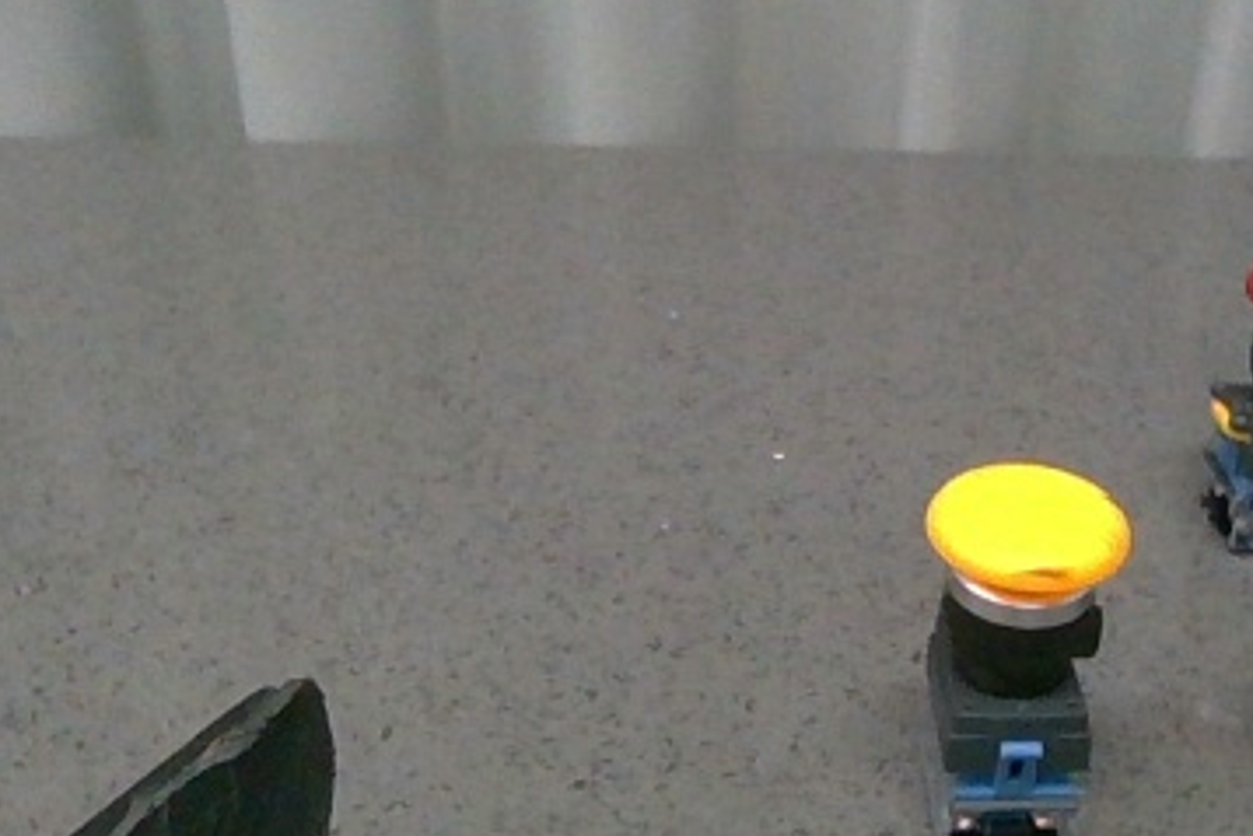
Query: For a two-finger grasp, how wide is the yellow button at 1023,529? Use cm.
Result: Approx. 3.8 centimetres.
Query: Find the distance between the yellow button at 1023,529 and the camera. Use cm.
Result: Approx. 26.6 centimetres.
